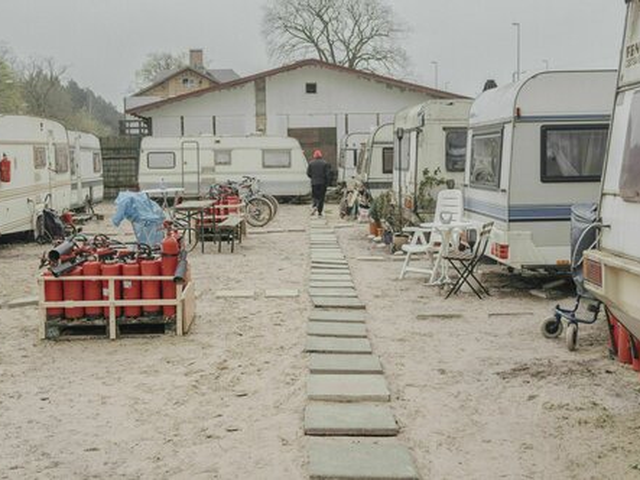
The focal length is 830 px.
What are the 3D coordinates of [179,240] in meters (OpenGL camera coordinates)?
(-1.41, -0.01, -8.27)

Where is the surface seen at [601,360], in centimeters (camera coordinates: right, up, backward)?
(225, -96, -667)

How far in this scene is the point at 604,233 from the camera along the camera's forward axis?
539 centimetres

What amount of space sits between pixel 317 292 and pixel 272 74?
21.6m

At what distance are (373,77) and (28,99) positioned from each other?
33202 millimetres

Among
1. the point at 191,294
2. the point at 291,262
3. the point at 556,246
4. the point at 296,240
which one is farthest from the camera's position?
the point at 296,240

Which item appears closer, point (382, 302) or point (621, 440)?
point (621, 440)

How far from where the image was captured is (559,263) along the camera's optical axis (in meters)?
9.62

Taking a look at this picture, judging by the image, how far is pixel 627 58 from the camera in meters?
5.32

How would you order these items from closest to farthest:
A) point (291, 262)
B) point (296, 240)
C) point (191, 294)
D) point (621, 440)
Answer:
1. point (621, 440)
2. point (191, 294)
3. point (291, 262)
4. point (296, 240)

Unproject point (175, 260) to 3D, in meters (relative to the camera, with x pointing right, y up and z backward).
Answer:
(-1.34, -0.19, -7.63)

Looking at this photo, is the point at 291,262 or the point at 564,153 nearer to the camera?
the point at 564,153

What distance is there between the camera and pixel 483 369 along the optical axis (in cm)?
656

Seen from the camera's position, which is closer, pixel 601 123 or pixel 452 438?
pixel 452 438

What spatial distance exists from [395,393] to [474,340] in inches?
75.7

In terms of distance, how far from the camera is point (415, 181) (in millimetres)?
14396

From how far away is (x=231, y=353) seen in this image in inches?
281

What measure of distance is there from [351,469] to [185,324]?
12.1 ft

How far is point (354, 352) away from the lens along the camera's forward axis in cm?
707

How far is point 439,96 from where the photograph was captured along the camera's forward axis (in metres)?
31.0

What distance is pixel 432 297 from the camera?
9.86m

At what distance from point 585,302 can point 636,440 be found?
4.77 meters

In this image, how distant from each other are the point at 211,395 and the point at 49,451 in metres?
1.39
